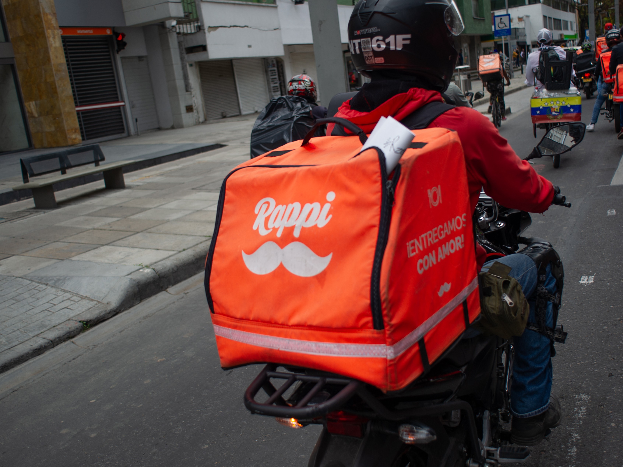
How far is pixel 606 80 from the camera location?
33.4 ft

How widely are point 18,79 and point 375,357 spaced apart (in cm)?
1839

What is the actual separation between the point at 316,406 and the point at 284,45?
28.8 metres

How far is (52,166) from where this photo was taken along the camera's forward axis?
1039 centimetres

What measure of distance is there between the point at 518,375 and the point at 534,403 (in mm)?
125

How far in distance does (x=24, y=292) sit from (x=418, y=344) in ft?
17.0

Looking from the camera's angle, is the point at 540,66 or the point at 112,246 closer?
the point at 112,246

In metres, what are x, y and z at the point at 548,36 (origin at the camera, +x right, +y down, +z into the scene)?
(4.51, -3.74, 11.08)

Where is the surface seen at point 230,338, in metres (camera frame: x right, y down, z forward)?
(-0.23, 0.30, 1.69)

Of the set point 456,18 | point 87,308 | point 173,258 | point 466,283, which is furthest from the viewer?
point 173,258

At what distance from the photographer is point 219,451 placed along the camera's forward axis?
3036 millimetres

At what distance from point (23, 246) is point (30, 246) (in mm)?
102

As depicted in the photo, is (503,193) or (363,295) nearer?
(363,295)

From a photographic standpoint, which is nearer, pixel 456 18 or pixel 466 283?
pixel 466 283

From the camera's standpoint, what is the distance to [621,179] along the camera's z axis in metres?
7.56

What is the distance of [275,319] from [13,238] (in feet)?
23.9

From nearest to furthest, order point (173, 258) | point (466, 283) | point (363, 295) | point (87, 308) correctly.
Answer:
point (363, 295) → point (466, 283) → point (87, 308) → point (173, 258)

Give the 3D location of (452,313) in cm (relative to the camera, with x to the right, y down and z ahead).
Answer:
(39, 22, 165)

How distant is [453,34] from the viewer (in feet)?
7.18

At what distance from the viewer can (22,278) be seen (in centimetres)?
604

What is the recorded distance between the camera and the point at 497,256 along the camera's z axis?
232 centimetres

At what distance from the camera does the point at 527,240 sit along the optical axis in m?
2.60

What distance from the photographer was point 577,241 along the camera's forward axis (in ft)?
17.8
